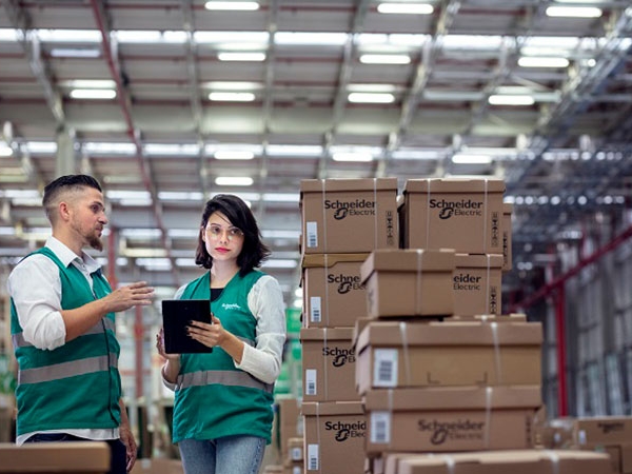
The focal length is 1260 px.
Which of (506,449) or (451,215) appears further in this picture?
(451,215)

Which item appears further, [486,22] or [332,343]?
[486,22]

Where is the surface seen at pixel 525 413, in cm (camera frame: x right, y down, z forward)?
(79, 67, 481)

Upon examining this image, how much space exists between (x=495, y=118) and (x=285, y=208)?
818 cm

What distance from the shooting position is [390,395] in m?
4.74

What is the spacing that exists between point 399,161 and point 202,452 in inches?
760

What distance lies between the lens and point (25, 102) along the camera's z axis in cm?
2110

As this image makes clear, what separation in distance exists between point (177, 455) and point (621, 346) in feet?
42.7

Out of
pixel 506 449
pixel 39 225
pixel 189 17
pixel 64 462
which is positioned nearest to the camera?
pixel 64 462

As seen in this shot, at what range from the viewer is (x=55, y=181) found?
4.83 meters

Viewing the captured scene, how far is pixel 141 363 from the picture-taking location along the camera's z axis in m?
36.6

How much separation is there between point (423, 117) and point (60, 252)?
1710 cm

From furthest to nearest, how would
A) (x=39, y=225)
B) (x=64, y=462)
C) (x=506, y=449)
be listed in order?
1. (x=39, y=225)
2. (x=506, y=449)
3. (x=64, y=462)

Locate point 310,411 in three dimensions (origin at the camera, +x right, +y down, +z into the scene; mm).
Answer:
(-29, 870, 6309)

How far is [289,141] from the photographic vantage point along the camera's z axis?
22730 mm

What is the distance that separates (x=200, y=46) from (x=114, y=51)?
4.01 feet

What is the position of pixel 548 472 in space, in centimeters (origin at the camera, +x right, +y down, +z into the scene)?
(79, 80, 433)

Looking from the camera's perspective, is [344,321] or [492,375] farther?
[344,321]

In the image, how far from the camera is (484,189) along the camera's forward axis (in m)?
6.19

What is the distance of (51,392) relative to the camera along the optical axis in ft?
14.9

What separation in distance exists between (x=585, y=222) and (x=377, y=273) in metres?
25.2

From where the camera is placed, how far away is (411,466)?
4260mm

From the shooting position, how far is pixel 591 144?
72.6 ft
